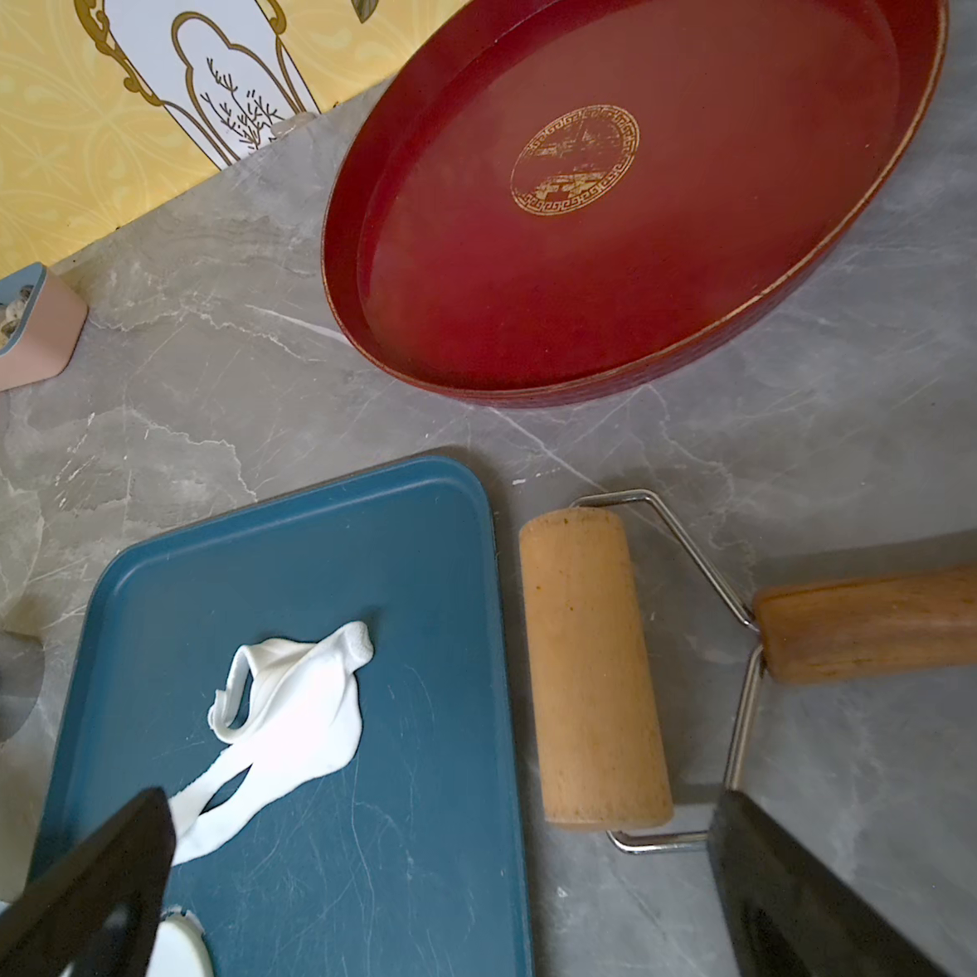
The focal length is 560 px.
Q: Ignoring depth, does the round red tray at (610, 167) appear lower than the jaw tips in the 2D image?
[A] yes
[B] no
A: [B]
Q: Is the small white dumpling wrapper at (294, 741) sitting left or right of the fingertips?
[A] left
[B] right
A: [A]
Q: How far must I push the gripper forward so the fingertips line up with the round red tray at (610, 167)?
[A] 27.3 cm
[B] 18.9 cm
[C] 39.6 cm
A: [A]
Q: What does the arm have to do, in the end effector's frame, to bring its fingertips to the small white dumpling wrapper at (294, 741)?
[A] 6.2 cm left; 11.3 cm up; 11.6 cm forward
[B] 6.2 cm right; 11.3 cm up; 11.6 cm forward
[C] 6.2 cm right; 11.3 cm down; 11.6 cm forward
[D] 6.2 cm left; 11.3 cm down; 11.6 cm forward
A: [D]
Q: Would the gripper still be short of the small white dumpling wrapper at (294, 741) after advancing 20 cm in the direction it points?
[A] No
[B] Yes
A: [A]
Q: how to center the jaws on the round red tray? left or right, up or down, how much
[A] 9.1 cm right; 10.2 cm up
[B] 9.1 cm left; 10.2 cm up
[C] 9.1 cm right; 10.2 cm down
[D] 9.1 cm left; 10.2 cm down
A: [A]
